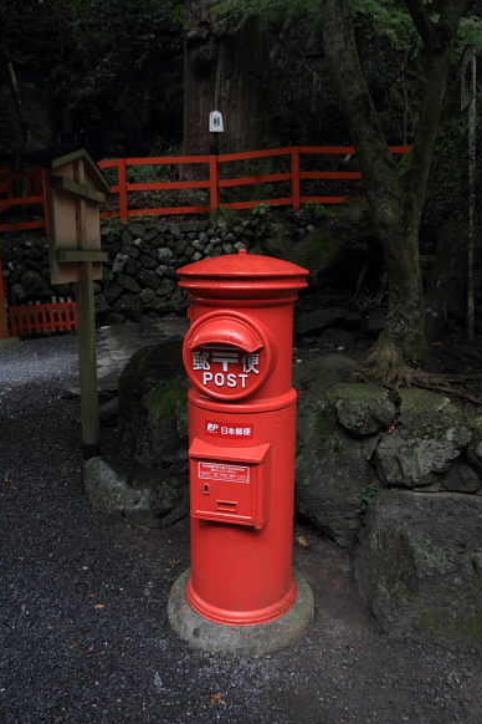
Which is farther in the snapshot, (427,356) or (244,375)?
(427,356)

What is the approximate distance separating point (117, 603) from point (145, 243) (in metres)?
8.34

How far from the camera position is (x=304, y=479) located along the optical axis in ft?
11.6

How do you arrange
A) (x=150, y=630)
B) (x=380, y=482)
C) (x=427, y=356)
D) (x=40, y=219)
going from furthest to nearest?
1. (x=40, y=219)
2. (x=427, y=356)
3. (x=380, y=482)
4. (x=150, y=630)

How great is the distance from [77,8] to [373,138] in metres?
12.8

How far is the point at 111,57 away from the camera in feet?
46.2

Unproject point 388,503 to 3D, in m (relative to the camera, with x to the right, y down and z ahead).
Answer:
(0.91, 0.88, 3.21)

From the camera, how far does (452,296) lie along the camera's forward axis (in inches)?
209

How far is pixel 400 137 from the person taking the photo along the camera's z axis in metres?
12.4

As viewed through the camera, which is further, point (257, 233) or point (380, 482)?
point (257, 233)

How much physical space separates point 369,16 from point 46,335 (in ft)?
27.5

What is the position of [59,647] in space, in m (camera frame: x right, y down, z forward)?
(-0.91, 1.42, 2.57)

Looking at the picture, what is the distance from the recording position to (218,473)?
2450mm

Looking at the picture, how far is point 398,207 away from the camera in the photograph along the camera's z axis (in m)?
4.24

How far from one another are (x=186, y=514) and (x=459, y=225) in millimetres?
3901

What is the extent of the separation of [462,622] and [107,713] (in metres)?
1.75

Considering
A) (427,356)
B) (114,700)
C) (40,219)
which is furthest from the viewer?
(40,219)

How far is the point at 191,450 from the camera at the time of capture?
8.12 ft

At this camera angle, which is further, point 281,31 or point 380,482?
point 281,31

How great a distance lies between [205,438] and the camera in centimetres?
251

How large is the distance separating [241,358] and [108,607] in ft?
5.35

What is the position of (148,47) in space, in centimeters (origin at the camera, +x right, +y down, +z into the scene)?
(-248, -842, 1394)

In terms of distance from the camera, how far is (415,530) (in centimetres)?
289
